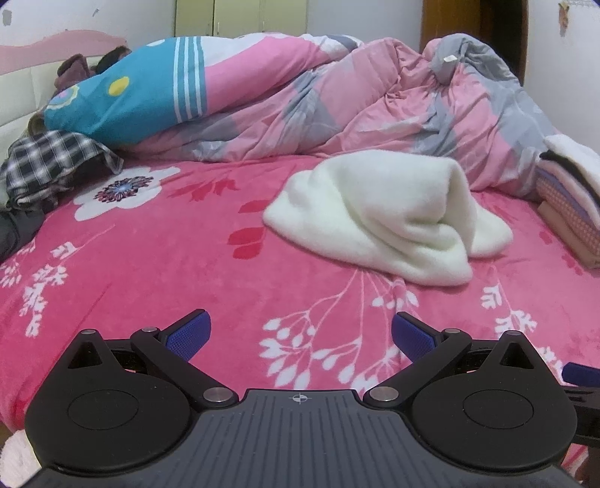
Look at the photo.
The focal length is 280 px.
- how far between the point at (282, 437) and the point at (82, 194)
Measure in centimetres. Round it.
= 67
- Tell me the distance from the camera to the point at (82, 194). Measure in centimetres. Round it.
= 48
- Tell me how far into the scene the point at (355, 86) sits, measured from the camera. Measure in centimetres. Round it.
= 61
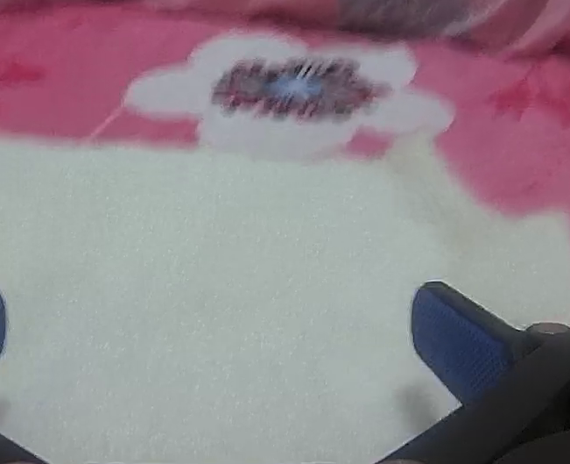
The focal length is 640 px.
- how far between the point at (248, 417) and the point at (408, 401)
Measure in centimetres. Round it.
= 4
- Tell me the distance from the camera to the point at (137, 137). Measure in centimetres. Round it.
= 38
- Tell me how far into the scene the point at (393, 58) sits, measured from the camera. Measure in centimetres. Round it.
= 54
